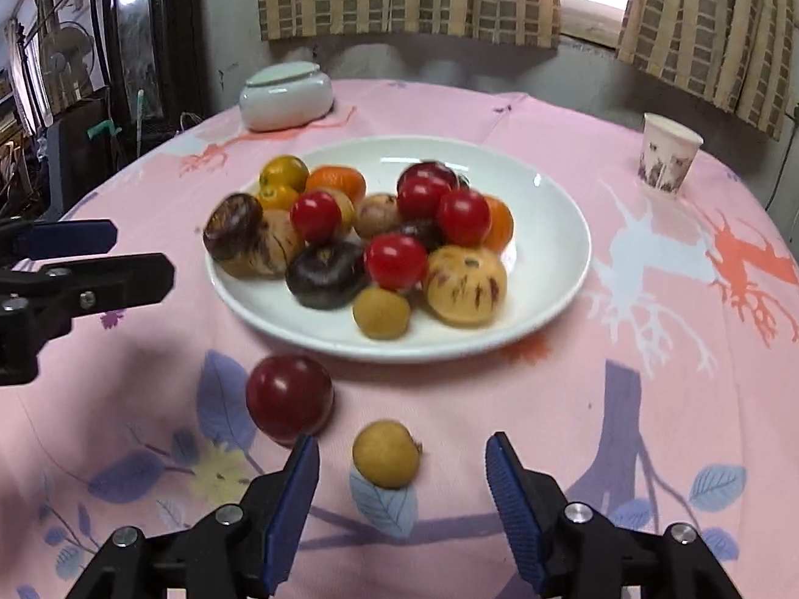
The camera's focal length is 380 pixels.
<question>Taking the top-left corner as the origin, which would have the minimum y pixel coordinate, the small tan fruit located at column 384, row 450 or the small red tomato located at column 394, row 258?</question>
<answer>the small red tomato</answer>
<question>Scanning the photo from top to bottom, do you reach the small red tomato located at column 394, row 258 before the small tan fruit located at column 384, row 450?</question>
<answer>yes</answer>
